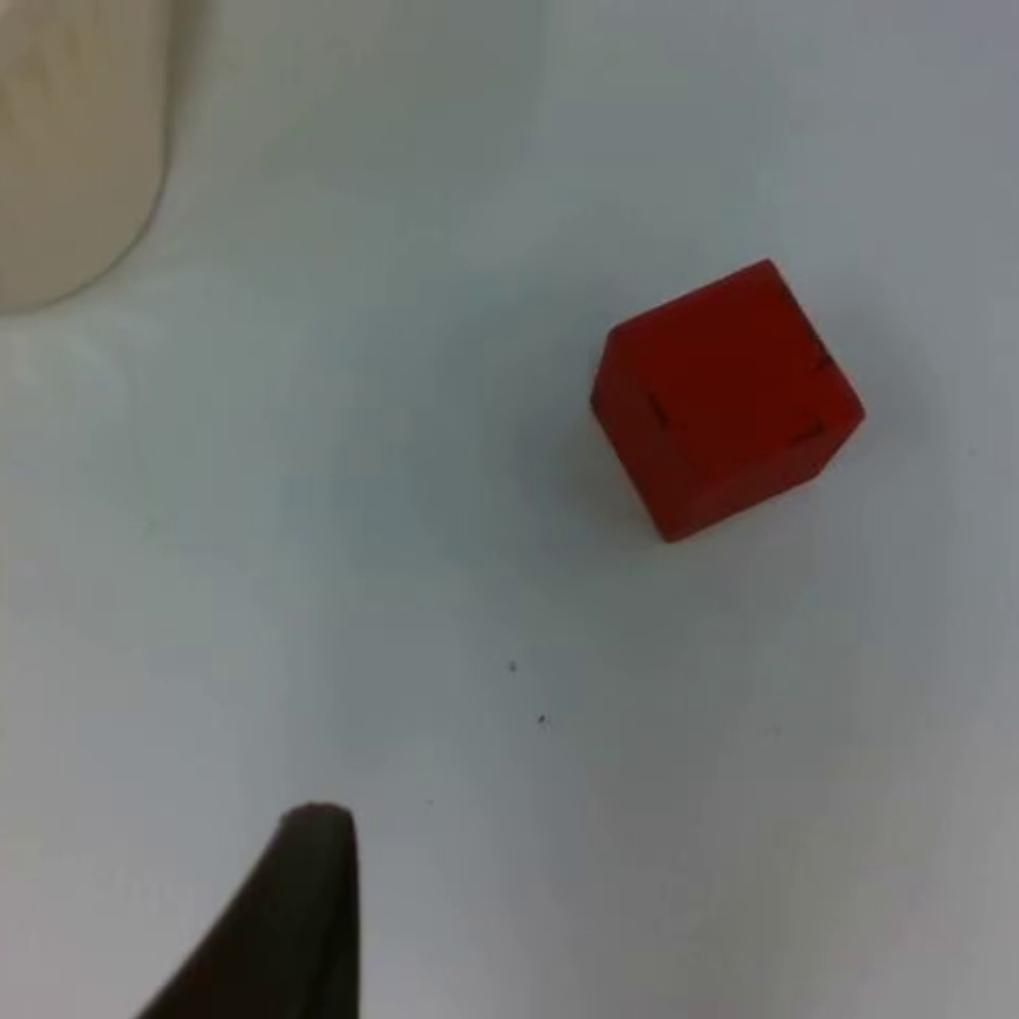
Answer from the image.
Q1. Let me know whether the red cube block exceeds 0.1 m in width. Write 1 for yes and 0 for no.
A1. 0

